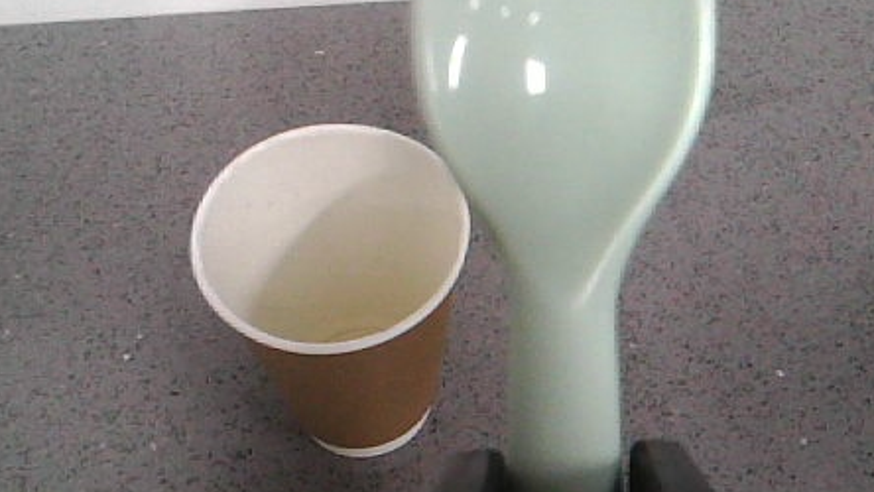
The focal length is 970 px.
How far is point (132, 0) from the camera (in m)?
0.51
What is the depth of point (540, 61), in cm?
11.8
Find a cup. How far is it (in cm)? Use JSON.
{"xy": [331, 231], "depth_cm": 36.5}
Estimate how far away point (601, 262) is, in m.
0.12
